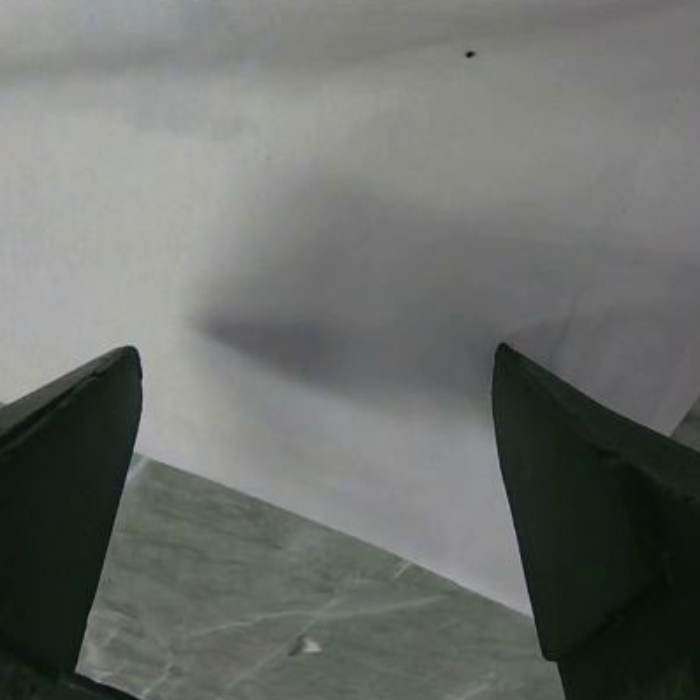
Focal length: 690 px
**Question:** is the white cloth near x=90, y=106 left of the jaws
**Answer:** yes

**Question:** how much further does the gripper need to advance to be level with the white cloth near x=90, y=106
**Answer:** roughly 4.1 centimetres

